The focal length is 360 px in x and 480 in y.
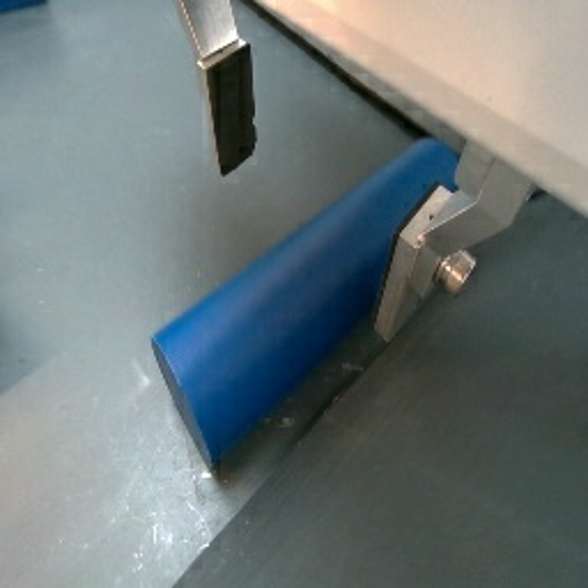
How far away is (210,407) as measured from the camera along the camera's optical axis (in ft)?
0.360

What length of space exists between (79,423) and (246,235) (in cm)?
10.1

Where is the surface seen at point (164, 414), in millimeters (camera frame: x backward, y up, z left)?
(-144, -36, 50)

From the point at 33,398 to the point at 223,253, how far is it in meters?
0.094

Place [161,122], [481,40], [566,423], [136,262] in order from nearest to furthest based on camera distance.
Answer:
[481,40]
[566,423]
[136,262]
[161,122]

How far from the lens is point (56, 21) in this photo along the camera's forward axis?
0.293 m

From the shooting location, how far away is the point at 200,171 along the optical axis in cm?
21.5

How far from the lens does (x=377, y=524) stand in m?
0.091

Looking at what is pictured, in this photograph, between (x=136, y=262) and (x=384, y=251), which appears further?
(x=136, y=262)

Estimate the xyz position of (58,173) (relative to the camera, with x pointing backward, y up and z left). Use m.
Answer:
(-0.207, 0.053, 0.134)

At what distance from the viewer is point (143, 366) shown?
15.3 centimetres

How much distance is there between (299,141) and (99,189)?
4.86 inches

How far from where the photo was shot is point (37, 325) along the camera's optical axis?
0.524 feet

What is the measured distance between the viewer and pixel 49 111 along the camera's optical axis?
235mm

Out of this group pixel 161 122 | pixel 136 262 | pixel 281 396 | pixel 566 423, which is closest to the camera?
pixel 566 423

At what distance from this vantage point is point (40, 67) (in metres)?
0.259

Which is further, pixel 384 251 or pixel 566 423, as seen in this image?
pixel 384 251

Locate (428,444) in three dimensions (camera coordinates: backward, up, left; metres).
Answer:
(-0.103, -0.033, -0.041)

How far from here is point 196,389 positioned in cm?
10.8

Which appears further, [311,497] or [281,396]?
[281,396]

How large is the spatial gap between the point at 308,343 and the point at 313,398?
3.1 centimetres
